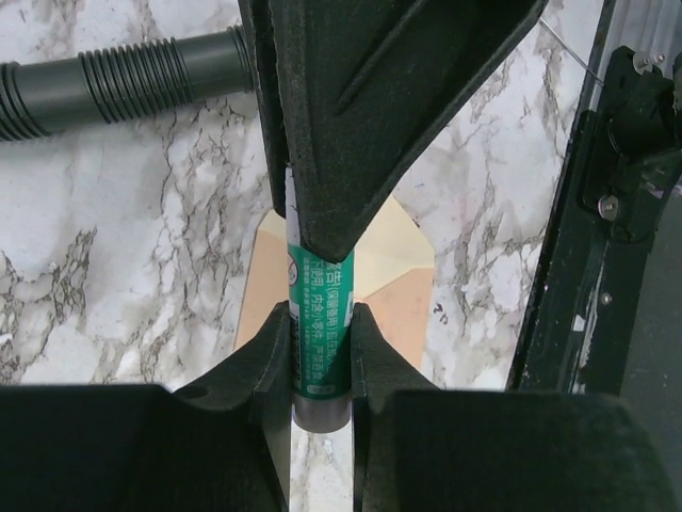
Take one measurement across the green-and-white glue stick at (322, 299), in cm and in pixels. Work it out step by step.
Physical size ≈ 1.9 cm
Opposite edges: (289, 301), (351, 299)
Size in pixels = √((351 − 289)² + (301 − 299)²) = 62 px
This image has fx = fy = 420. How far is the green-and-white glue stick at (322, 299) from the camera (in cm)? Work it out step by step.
Depth = focal length × physical size / size in pixels = 420 × 1.9 / 62 = 12.9 cm
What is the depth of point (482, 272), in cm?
39.9
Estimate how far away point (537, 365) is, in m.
0.41
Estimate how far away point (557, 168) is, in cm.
43.7
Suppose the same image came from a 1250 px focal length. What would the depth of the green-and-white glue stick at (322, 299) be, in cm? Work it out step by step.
Depth = focal length × physical size / size in pixels = 1250 × 1.9 / 62 = 38.3 cm
